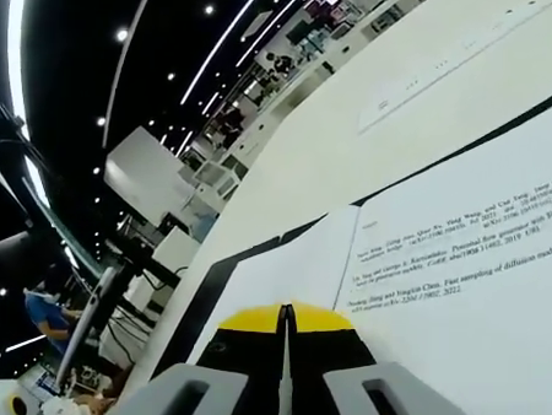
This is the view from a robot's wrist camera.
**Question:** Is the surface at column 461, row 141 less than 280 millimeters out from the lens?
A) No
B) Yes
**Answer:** B)

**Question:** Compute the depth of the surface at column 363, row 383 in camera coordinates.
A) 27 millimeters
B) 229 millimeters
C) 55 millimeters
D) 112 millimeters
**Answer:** C)

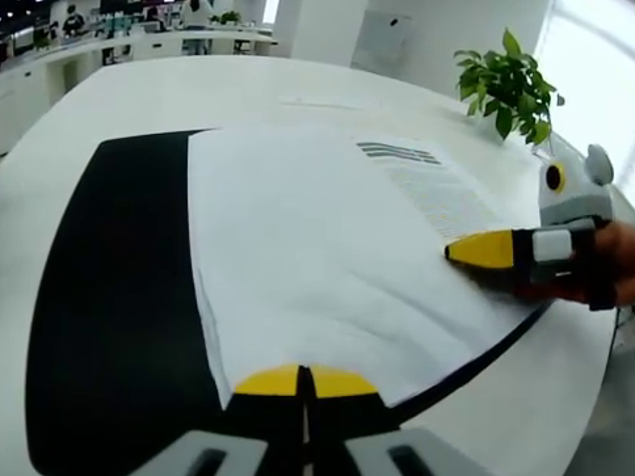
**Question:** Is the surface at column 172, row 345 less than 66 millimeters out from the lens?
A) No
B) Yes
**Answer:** A)

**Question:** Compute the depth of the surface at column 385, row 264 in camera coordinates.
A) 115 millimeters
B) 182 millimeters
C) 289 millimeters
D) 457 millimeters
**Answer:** B)

